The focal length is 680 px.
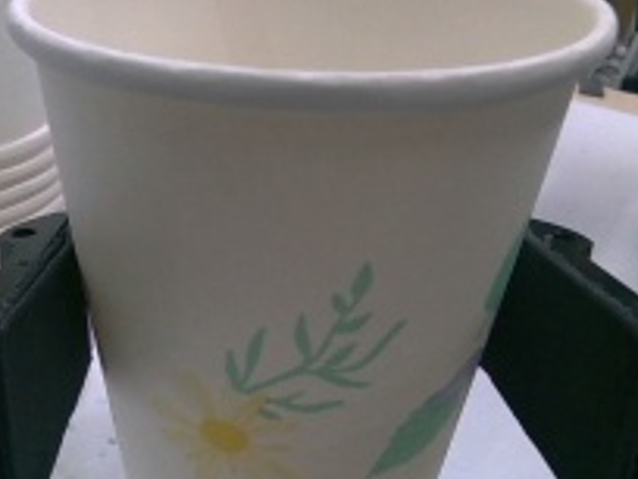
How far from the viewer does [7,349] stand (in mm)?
67

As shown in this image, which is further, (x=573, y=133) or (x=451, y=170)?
(x=573, y=133)

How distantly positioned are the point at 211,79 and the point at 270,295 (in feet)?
0.07

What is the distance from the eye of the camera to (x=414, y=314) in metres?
0.07

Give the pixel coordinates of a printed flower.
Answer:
[226, 436]

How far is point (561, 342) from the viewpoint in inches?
3.41

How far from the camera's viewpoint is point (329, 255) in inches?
2.56

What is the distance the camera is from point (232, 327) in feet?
0.23

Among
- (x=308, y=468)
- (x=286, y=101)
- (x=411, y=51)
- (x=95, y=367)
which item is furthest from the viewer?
(x=95, y=367)

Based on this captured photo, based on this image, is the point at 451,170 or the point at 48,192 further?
the point at 48,192

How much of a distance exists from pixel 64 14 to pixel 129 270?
0.114 feet

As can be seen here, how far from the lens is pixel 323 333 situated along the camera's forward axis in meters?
0.07

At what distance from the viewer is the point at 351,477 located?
0.08 m

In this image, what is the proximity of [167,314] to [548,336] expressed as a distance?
0.05m

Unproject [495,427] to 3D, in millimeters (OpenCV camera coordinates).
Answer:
(60, 65, 242)

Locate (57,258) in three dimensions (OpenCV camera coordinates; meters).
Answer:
(-0.034, 0.002, 0.083)

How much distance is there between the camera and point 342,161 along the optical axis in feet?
0.19

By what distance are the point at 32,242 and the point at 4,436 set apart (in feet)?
0.09
